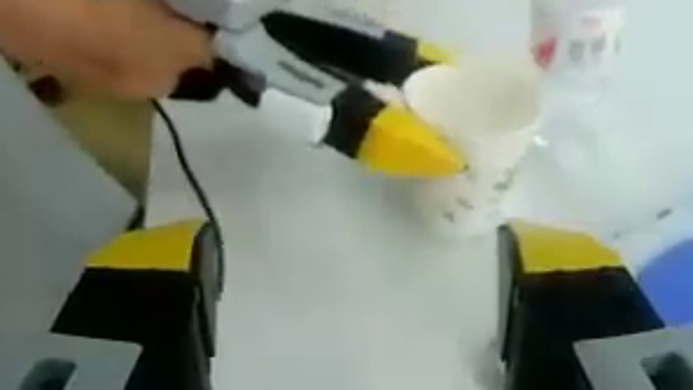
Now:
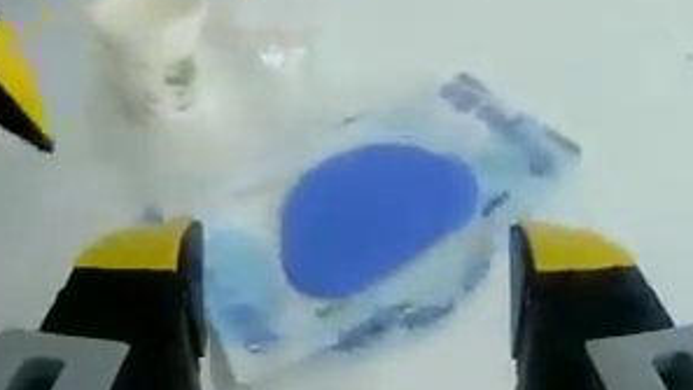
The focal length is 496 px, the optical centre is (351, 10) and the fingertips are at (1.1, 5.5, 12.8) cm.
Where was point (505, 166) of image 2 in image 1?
out of view
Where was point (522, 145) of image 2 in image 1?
out of view
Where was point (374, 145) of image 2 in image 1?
out of view
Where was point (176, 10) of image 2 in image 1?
[520, 107]
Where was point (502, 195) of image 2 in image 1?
out of view
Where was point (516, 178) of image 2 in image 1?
out of view
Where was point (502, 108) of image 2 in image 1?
out of view
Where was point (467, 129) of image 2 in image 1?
out of view
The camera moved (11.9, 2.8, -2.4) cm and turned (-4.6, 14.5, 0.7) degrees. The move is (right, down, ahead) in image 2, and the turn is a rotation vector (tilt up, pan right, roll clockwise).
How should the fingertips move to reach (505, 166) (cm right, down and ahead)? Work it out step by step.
Same point in image 1: out of view, so can't triangulate
Depth by eye ≈ 26.0 cm
Right of the camera ≈ 8.6 cm
Down from the camera ≈ 8.8 cm
From the fingertips = (right, down, depth) - fingertips = (8.6, 8.8, 26.0) - (1.1, 5.5, 12.8) = (7.5, 3.3, 13.2) cm
Between the fingers? no
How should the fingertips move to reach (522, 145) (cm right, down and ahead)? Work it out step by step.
Same point in image 1: out of view, so can't triangulate
Depth by eye ≈ 26.6 cm
Right of the camera ≈ 9.8 cm
Down from the camera ≈ 7.7 cm
From the fingertips = (right, down, depth) - fingertips = (9.8, 7.7, 26.6) - (1.1, 5.5, 12.8) = (8.7, 2.2, 13.8) cm
Between the fingers? no
